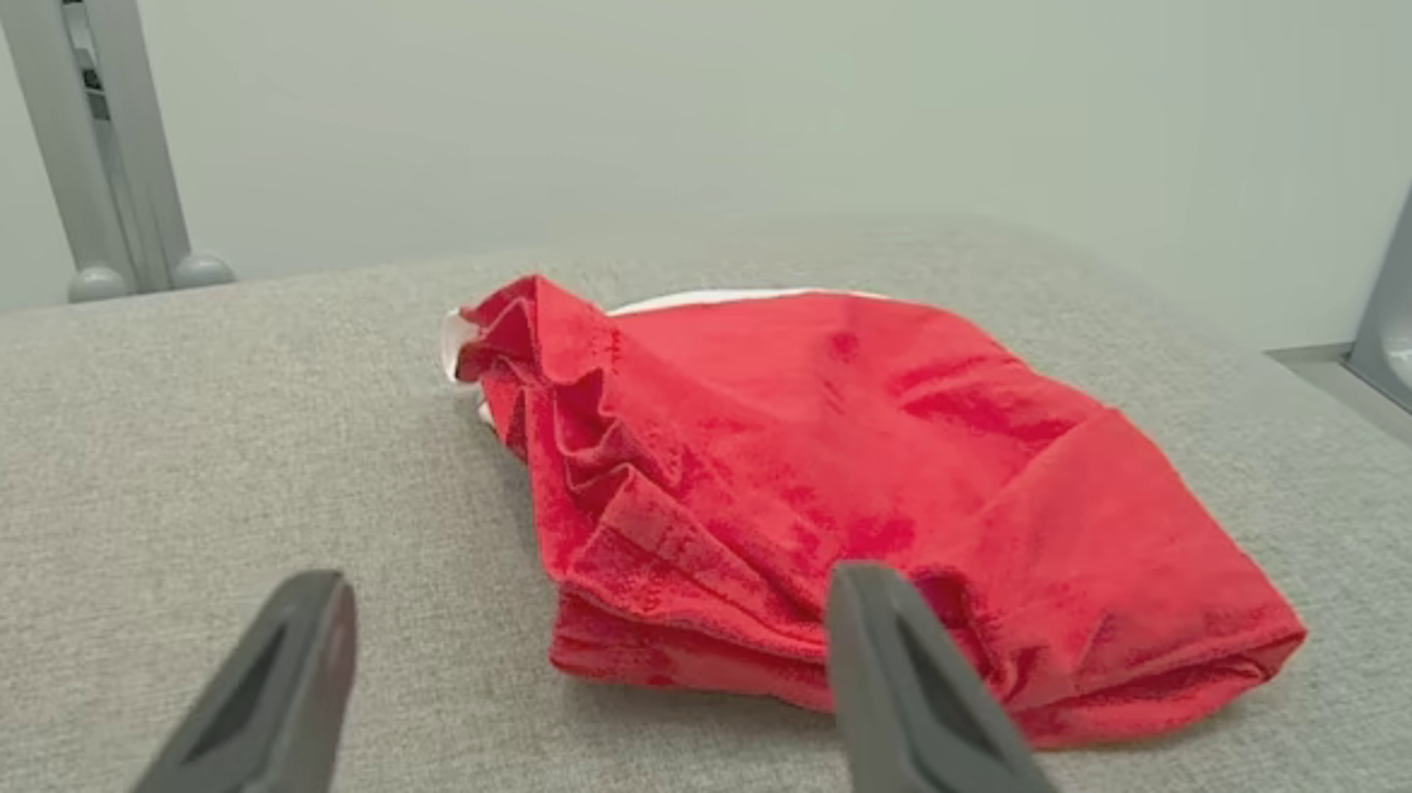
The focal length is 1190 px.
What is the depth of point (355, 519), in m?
0.309
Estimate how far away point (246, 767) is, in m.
0.084
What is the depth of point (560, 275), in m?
0.452
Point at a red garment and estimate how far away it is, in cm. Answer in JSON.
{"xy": [777, 435], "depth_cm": 25.5}
